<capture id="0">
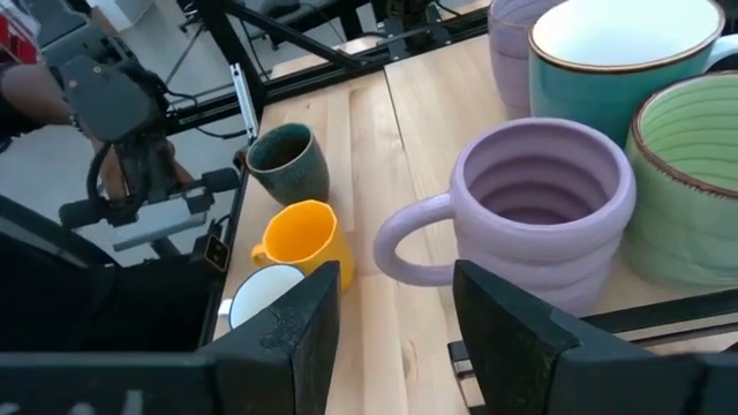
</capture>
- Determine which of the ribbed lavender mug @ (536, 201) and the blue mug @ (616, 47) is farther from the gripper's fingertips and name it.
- the blue mug
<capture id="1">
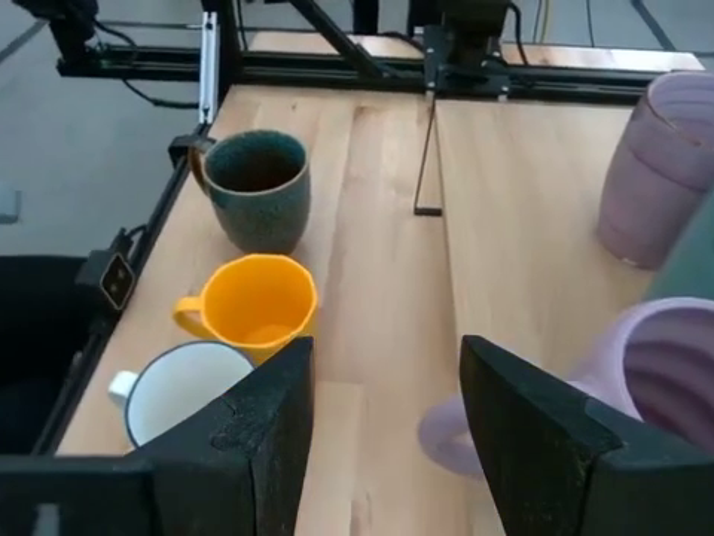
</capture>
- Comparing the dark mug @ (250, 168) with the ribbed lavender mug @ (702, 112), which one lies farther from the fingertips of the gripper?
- the dark mug
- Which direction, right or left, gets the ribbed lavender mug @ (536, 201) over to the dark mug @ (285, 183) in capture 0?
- left
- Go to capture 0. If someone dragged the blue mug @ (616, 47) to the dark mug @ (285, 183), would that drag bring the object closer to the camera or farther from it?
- farther
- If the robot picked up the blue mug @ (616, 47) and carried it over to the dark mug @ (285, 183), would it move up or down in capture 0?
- down
